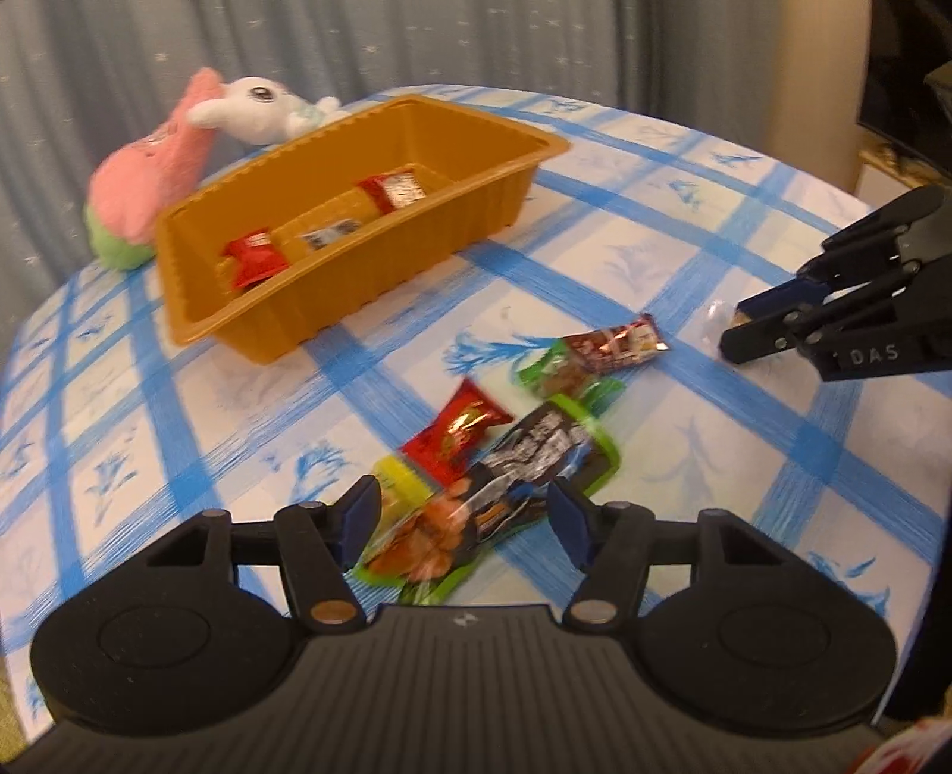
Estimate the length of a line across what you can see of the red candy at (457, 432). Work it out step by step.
Physical size ≈ 4.3 cm
Edges: (424, 469), (490, 398)
Apparent size = sqrt((490 - 424)^2 + (469 - 398)^2) = 97 px
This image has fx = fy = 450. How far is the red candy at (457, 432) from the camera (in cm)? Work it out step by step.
Distance from the camera = focal length * physical size / apparent size = 450 * 4.3 / 97 = 19.9 cm
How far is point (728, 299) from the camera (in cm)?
23.7
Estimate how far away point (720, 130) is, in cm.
103.1
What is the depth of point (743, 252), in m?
0.264
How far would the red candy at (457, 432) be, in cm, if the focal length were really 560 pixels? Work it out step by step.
Distance from the camera = focal length * physical size / apparent size = 560 * 4.3 / 97 = 24.8 cm
